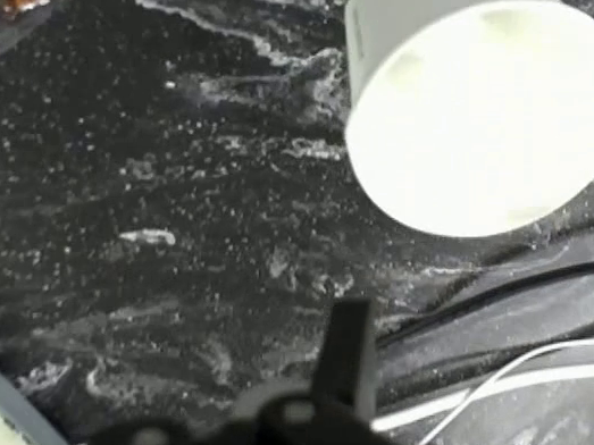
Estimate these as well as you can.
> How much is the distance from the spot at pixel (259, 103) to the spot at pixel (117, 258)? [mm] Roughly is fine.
106
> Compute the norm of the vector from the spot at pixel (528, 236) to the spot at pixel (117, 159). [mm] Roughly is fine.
211
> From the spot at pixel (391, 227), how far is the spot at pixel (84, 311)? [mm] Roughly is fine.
156
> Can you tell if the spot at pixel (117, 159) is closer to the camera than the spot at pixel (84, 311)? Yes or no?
Yes
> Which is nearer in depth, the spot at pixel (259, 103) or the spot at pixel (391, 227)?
spot at pixel (259, 103)
